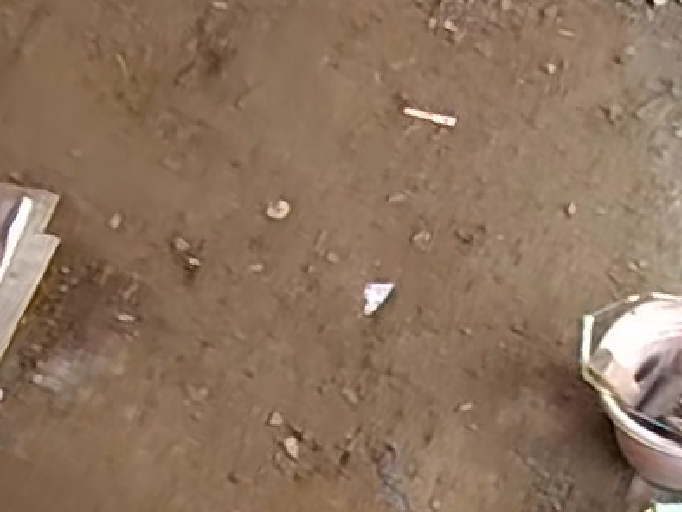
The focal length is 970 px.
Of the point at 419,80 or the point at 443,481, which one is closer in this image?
the point at 443,481

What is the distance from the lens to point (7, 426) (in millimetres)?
1564

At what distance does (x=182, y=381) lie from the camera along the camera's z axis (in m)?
1.60

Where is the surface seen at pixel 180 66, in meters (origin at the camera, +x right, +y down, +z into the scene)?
(-0.306, -0.369, 1.999)

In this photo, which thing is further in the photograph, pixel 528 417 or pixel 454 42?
pixel 454 42

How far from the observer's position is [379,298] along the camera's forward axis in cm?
163.1

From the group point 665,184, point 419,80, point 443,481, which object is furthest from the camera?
point 419,80

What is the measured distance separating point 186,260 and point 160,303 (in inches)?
3.62

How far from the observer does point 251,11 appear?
205.7cm

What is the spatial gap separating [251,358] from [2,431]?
1.255 feet

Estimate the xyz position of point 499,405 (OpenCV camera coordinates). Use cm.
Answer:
(24.6, 23.3, 148.6)

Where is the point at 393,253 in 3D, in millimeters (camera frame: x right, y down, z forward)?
(92, -4, 1679)

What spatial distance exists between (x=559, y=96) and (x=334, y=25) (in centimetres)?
48.4

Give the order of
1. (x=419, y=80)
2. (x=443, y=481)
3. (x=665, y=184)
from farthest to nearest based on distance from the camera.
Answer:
(x=419, y=80)
(x=665, y=184)
(x=443, y=481)

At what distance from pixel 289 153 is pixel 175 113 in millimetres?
247

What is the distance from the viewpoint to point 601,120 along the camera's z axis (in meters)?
1.81

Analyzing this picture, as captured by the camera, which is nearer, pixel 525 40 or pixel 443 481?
pixel 443 481

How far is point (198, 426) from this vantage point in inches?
61.22

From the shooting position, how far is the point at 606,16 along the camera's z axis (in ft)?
6.43

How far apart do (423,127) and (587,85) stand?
337 millimetres

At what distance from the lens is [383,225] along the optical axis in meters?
1.72

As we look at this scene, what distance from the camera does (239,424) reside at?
154.8 cm

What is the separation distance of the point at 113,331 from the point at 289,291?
0.29 meters
